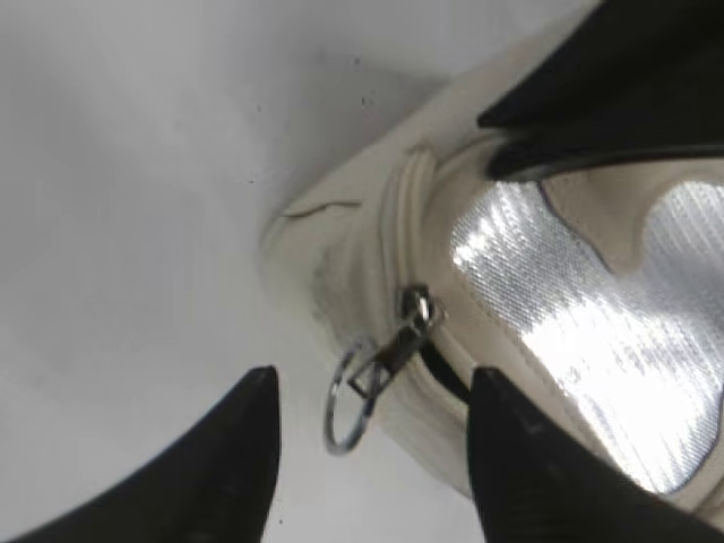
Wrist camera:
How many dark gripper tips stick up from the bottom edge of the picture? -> Two tips.
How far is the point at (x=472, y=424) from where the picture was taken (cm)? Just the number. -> 11.5
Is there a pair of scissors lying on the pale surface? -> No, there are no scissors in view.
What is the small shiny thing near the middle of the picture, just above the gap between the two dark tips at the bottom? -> It is a metal zip slider with a looped pull.
